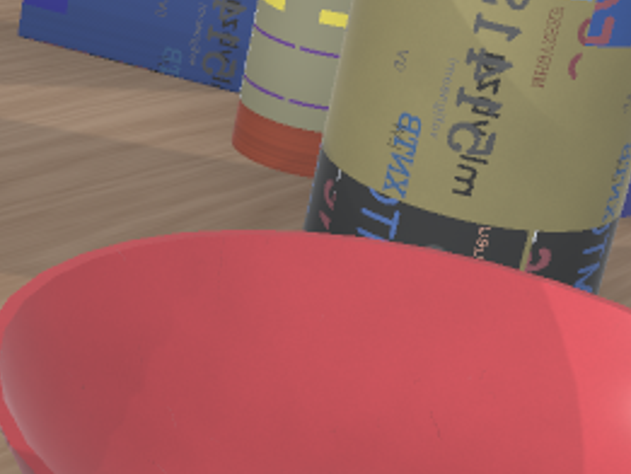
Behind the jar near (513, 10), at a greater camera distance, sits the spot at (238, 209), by 9.2 cm.
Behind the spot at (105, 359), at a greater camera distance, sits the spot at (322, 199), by 11.5 cm.
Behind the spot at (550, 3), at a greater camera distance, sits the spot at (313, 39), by 11.5 cm.
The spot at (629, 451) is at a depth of 40.4 cm.
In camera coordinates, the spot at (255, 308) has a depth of 41.4 cm.
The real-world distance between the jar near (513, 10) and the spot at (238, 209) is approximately 12.4 cm.
